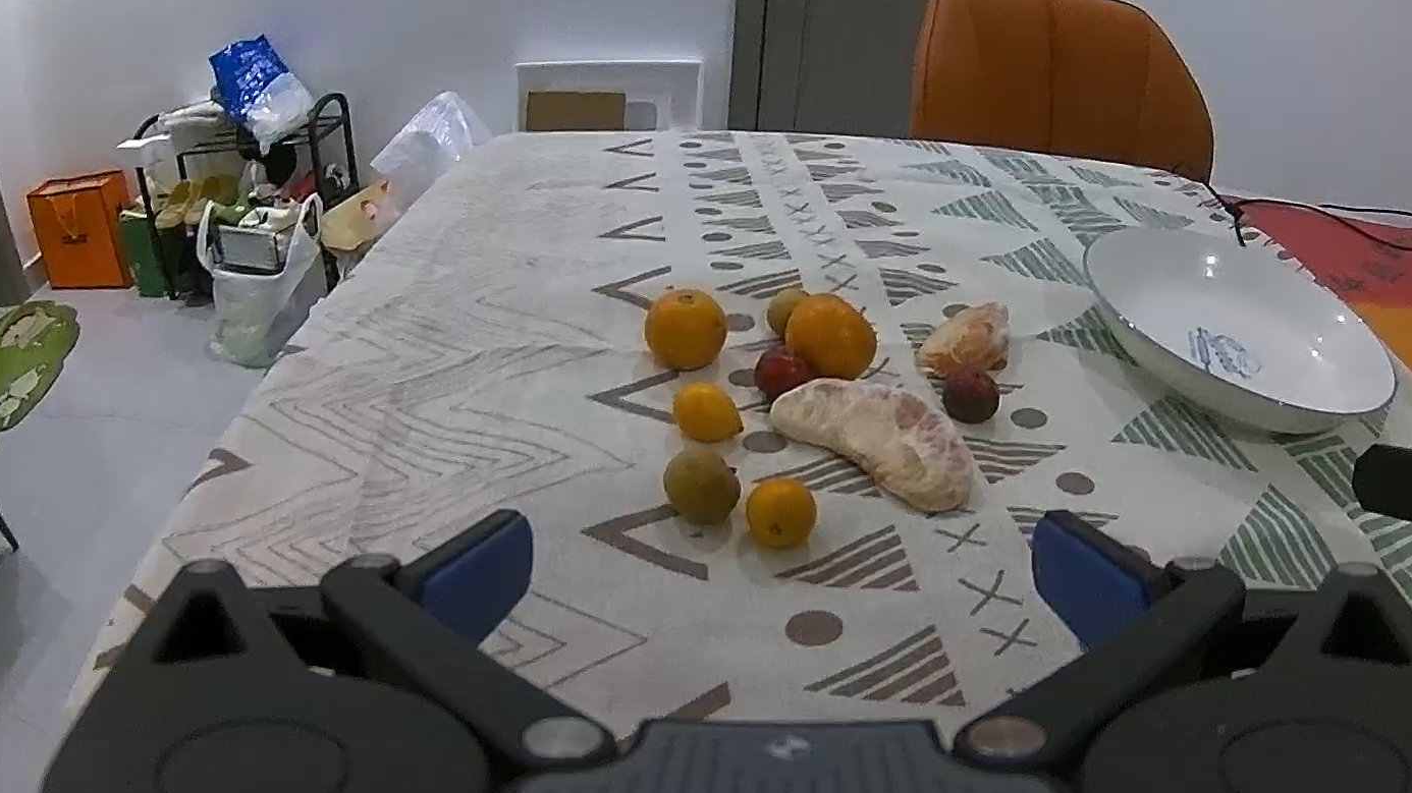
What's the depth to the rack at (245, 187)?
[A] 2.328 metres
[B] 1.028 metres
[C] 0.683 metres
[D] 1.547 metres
D
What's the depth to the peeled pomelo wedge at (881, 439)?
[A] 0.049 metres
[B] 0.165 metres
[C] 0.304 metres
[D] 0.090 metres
C
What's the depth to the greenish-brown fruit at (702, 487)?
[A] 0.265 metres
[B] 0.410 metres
A
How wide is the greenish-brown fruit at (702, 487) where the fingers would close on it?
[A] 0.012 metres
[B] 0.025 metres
B
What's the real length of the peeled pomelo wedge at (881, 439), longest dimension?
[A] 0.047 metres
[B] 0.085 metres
B
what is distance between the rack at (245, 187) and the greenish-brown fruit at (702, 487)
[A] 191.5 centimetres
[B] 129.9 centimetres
A
